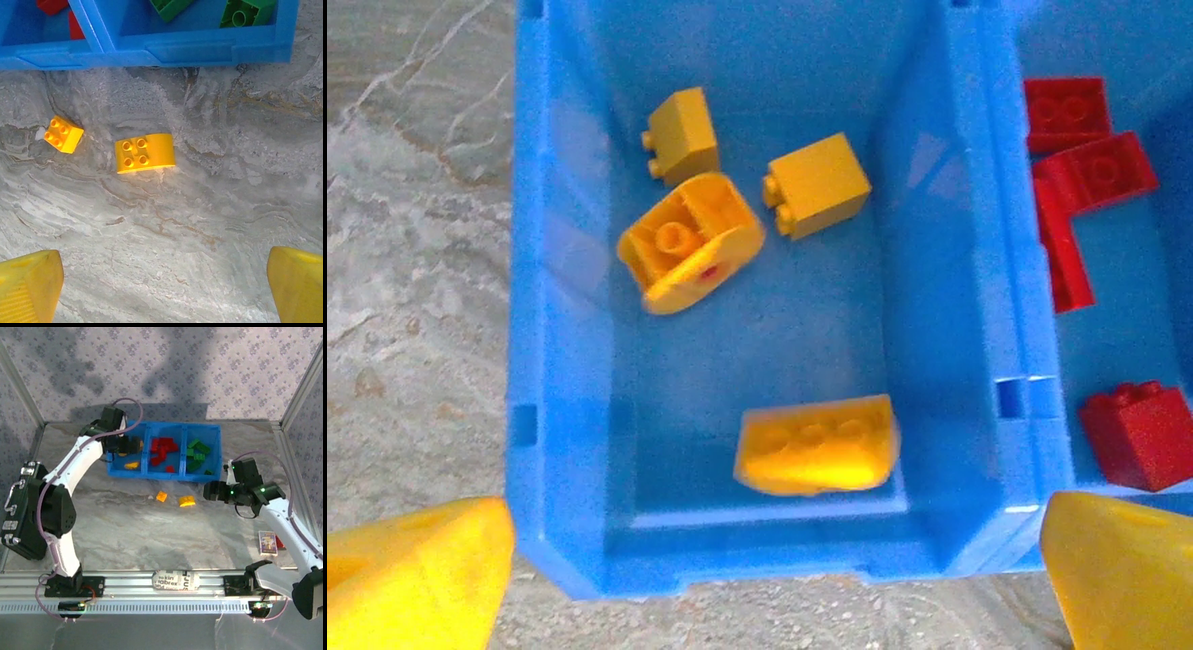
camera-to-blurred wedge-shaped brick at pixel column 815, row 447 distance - 205 mm
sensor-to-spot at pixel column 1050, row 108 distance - 260 mm
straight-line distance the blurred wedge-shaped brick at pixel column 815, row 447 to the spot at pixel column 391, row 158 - 267 mm
